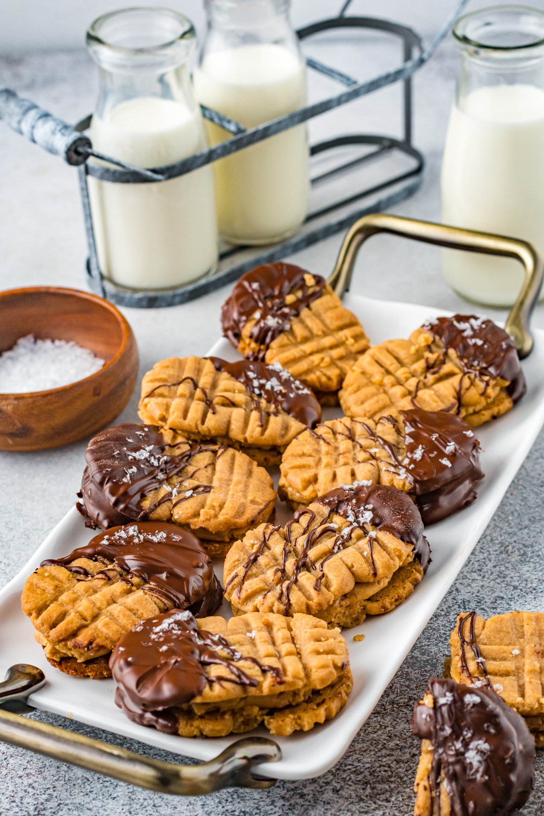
In this picture, how far from the camera is the glass milk bottle @ (150, 140)? In cm, please.

68.5

Which of the two, the peanut butter sandwich cookie @ (231, 673) or the glass milk bottle @ (150, 140), is bigger when measured along its longest axis?

glass milk bottle

Estimate how far the glass milk bottle @ (150, 140) lies from the peanut butter sandwich cookie @ (231, 673) in the physical scene. In cm, please.

30.2

Tell me the distance from the viewpoint to the peanut butter sandwich cookie @ (231, 673). In cm, please.

46.6

